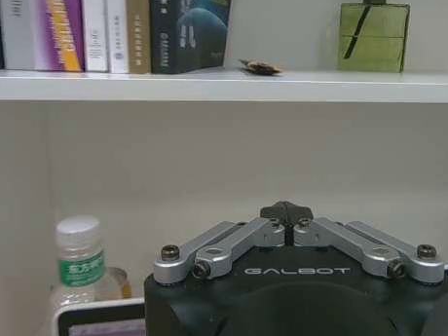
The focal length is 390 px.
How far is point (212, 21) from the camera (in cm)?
47.1
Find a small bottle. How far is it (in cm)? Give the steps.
Position in the image: (373, 24)
Edges: (340, 25), (407, 29)
Apparent size = √((407 - 340)² + (29 - 25)²) = 67 px
Physical size ≈ 8.9 cm
Distance = focal length · physical size / apparent size = 390 · 8.9 / 67 = 51.8 cm
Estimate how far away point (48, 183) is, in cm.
53.6
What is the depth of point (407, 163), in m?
0.636
